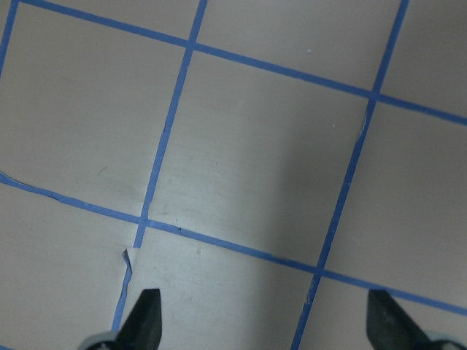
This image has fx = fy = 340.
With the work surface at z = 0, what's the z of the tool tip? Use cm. roughly 29.4 centimeters
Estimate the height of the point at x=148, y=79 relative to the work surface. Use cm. roughly 0.0 centimeters
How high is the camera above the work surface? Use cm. roughly 44.8 centimeters
